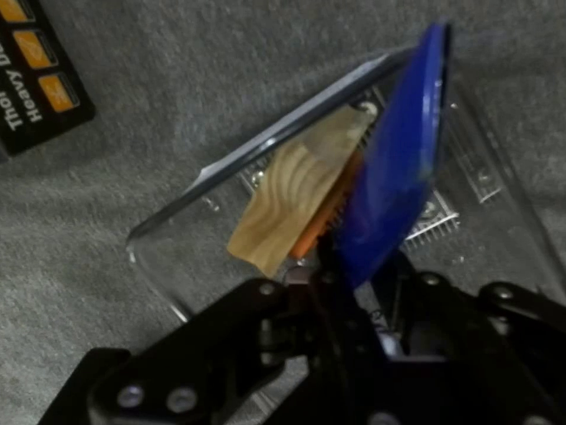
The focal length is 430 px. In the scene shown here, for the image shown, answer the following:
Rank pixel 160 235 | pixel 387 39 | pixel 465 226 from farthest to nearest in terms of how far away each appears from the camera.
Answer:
pixel 160 235, pixel 465 226, pixel 387 39

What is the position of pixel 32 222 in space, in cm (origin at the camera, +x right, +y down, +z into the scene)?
(-12.9, 0.5, 22.1)

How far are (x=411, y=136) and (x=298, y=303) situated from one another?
0.055 metres

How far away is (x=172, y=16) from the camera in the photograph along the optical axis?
0.172 m

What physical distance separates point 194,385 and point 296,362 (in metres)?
0.162

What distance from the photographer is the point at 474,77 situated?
16.8 cm

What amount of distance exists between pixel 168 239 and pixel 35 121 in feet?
0.271

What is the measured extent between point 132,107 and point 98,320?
0.416 feet

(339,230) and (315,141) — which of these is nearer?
(339,230)

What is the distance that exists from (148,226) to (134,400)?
5.60 inches

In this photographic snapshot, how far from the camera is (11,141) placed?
146 millimetres

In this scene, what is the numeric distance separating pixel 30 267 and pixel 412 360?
0.215 meters

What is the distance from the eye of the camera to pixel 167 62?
0.180 meters

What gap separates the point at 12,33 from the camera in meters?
0.157

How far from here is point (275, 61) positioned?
6.88 inches

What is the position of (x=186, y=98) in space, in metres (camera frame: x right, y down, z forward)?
(-0.042, -0.049, 0.185)

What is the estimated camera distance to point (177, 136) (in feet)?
0.634

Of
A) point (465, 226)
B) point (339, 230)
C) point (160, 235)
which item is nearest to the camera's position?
point (339, 230)

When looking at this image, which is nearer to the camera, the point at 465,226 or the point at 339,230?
the point at 339,230

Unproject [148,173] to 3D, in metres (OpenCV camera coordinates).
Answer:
(-0.063, -0.018, 0.203)

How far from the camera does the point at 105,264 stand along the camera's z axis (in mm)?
227

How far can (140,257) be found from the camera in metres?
0.223

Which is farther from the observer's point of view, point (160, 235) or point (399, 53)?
point (160, 235)
